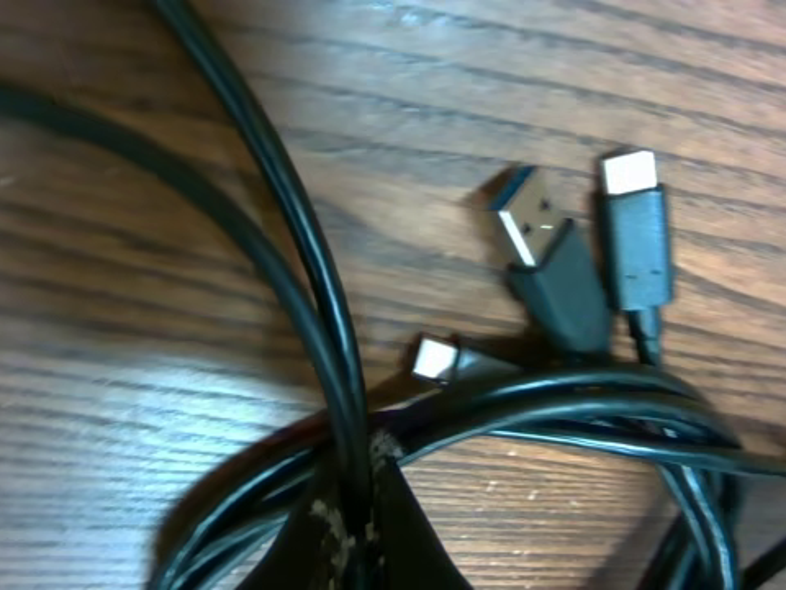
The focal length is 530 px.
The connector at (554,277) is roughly 1.6 cm across.
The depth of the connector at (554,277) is 9.8 cm.
